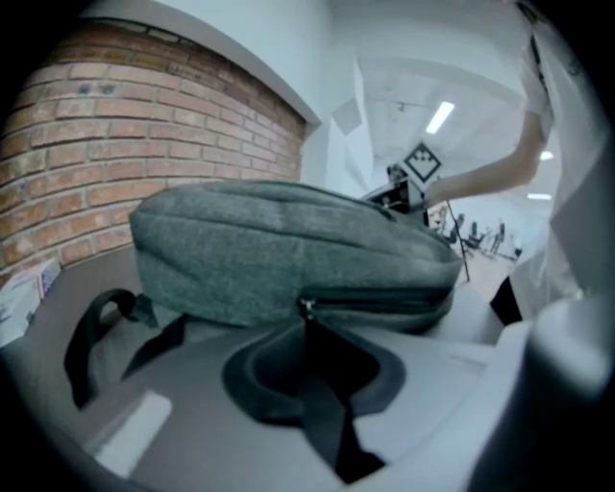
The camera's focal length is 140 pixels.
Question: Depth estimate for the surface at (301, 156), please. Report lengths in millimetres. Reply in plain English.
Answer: The distance from the camera to the surface at (301, 156) is 931 mm.

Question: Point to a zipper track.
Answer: (384, 306)

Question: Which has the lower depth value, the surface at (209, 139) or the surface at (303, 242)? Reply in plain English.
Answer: Of the surface at (209, 139) and the surface at (303, 242), nearest the camera position is the surface at (303, 242).

